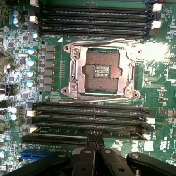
Operator: Depth to the spot at 30,56, please. [cm]
Robot: 20.9 centimetres.
Operator: Which is the closer of the two, the spot at 161,175 or the spot at 131,103?
Robot: The spot at 161,175.
Operator: Quick check: how far is the spot at 161,175 from the spot at 166,131 in cm?
Robot: 14.1 centimetres.
Operator: Using depth, how far is the spot at 110,141 from the spot at 21,48 in cm?
Robot: 17.0 centimetres.
